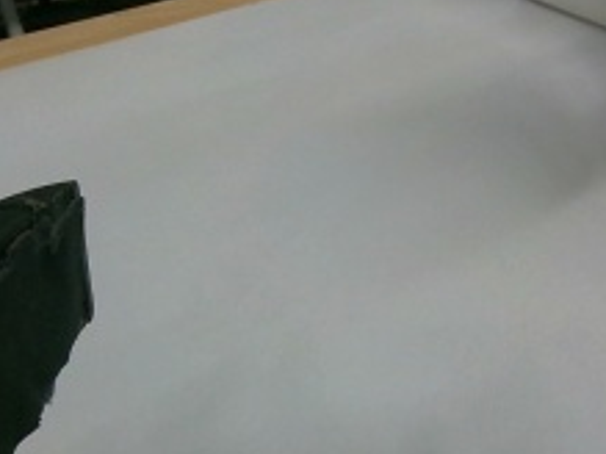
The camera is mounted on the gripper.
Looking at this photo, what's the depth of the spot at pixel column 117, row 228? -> 10.5 inches
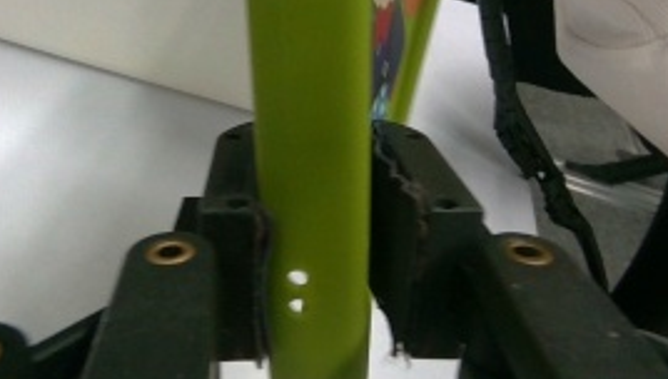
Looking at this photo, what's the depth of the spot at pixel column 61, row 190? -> 9.4 inches
